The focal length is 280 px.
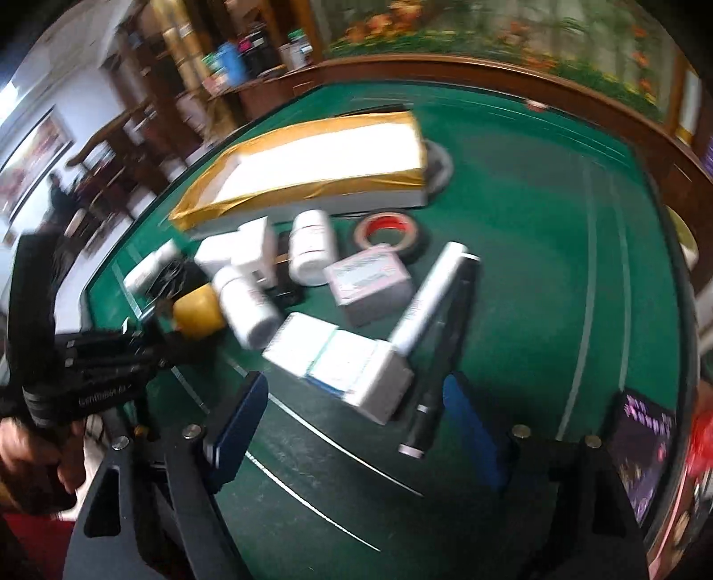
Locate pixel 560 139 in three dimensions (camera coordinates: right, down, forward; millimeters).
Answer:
(317, -247, 278)

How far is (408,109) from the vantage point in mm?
383

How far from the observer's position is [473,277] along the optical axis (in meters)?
0.186

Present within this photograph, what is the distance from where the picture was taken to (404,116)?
291mm

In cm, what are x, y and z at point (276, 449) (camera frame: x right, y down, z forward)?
(-5.0, 9.4, 14.9)

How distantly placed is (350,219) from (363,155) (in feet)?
0.391

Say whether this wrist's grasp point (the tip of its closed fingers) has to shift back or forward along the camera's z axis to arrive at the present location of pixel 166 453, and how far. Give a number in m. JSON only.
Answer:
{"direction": "back", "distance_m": 0.074}

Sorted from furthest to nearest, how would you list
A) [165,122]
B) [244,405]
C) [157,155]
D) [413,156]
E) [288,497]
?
1. [157,155]
2. [165,122]
3. [413,156]
4. [288,497]
5. [244,405]

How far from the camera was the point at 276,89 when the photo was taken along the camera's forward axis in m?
1.188

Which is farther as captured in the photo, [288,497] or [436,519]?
[288,497]

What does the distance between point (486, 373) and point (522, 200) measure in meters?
0.180

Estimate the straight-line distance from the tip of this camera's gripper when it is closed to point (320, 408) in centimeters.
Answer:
4.9

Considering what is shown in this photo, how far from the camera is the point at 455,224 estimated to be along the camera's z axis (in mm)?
218

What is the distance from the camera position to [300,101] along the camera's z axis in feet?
1.803

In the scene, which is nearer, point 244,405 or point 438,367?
point 244,405

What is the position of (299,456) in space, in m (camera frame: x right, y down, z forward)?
(-0.034, 0.095, 0.145)

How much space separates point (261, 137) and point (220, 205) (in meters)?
0.190

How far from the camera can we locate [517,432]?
0.215 feet

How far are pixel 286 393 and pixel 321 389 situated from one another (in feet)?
0.082

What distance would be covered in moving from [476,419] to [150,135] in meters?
4.731

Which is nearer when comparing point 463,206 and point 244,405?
point 244,405

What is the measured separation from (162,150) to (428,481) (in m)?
4.736

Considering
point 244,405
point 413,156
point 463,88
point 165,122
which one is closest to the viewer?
point 244,405

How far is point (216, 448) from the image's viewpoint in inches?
2.46

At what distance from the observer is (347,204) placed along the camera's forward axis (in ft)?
0.718

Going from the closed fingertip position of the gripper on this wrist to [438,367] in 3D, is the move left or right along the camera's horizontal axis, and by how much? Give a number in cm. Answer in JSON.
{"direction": "right", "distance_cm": 4.9}

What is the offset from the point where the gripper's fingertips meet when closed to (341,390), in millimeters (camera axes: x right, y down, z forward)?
(-8, 8, 2)
